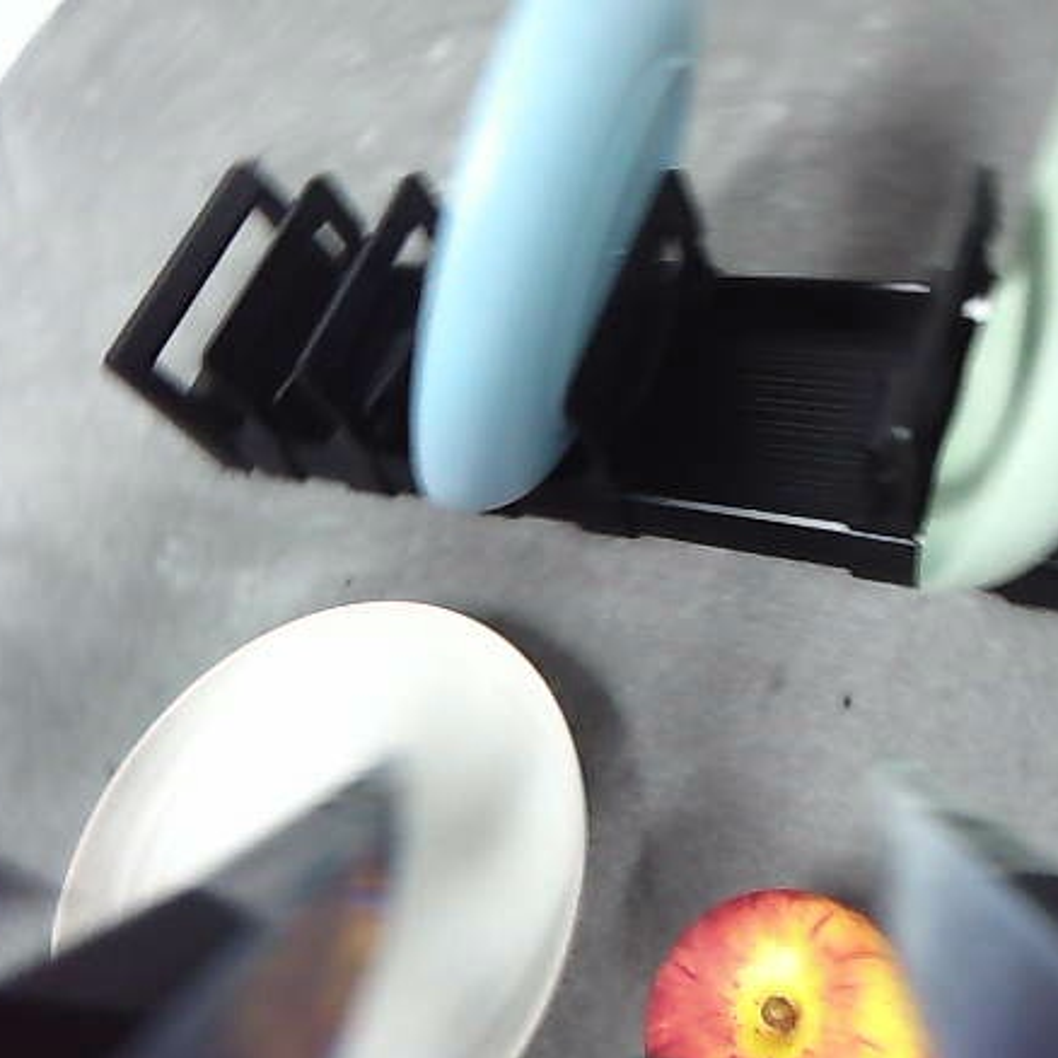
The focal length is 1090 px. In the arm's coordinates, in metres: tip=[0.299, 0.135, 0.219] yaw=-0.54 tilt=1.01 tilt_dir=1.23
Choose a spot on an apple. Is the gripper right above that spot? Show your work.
Apple: at (791, 1027)
Where the gripper would land: (831, 1041)
Gap right in the picture ≈ -0.010 m
Gap up in the picture ≈ 0.005 m
Picture right, in the arm's axes = (cos(yaw), sin(yaw)) = (cos(-0.54), sin(-0.54)) = (0.858, -0.514)
Picture up, in the arm's axes = (-sin(yaw), cos(yaw)) = (0.514, 0.858)
Move = gap right × picture right + gap up × picture up = -0.010 × (0.858, -0.514) + 0.005 × (0.514, 0.858) = (-0.006, 0.009) m
Target = tip + move = (0.299, 0.135) + (-0.006, 0.009) = (0.293, 0.144) m
Length of the move = √((-0.006)² + 0.009²) = 0.011 m
Lined up (within 0.02 m)? 0.011 < 0.02, so yes
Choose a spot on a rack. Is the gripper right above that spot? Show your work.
Rack: at (791, 411)
Where the gripper would land: (831, 1041)
Gap right in the picture ≈ 0.002 m
Gap up in the picture ≈ 0.228 m
Picture right, in the arm's axes = (cos(yaw), sin(yaw)) = (cos(-0.54), sin(-0.54)) = (0.858, -0.514)
Picture up, in the arm's axes = (-sin(yaw), cos(yaw)) = (0.514, 0.858)
Move = gap right × picture right + gap up × picture up = 0.002 × (0.858, -0.514) + 0.228 × (0.514, 0.858) = (0.119, 0.195) m
Target = tip + move = (0.299, 0.135) + (0.119, 0.195) = (0.418, 0.330) m
Length of the move = √(0.119² + 0.195²) = 0.228 m
Lined up (within 0.02 m)? 0.228 ≥ 0.02, so no
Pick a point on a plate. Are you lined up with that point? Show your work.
Plate: at (440, 750)
Where the gripper would land: (831, 1041)
Gap right in the picture ≈ -0.137 m
Gap up in the picture ≈ 0.115 m
Picture right, in the arm's axes = (cos(yaw), sin(yaw)) = (cos(-0.54), sin(-0.54)) = (0.858, -0.514)
Picture up, in the arm's axes = (-sin(yaw), cos(yaw)) = (0.514, 0.858)
Move = gap right × picture right + gap up × picture up = -0.137 × (0.858, -0.514) + 0.115 × (0.514, 0.858) = (-0.058, 0.169) m
Target = tip + move = (0.299, 0.135) + (-0.058, 0.169) = (0.241, 0.304) m
Length of the move = √((-0.058)² + 0.169²) = 0.179 m
Lined up (within 0.02 m)? 0.179 ≥ 0.02, so no
